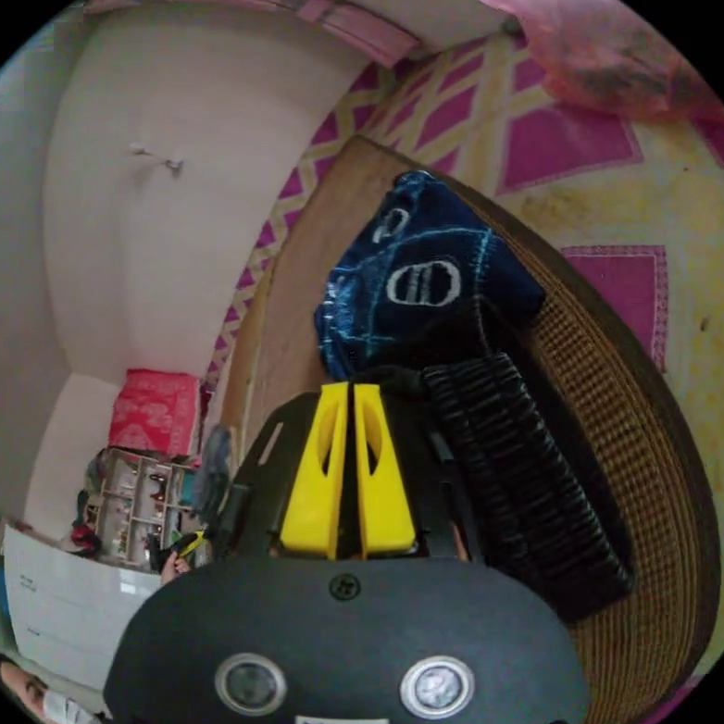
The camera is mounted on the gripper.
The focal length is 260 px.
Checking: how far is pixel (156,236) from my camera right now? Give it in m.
From the viewpoint of this photo, pixel (156,236) is 1.38 metres away.

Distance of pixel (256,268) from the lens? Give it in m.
Relative to the camera, pixel (256,268) sits at a depth of 1.73 metres.

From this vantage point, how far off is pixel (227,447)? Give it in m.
From the viewpoint of this photo, pixel (227,447) is 0.86 metres away.

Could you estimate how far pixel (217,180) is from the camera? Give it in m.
Along the camera's viewing axis, pixel (217,180) is 1.23 metres out.

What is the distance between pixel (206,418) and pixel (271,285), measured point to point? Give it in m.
In the real scene, pixel (206,418) and pixel (271,285) are separated by 1.95 metres, point to point.

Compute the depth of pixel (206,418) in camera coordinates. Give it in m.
Pixel (206,418) sits 2.48 metres from the camera.

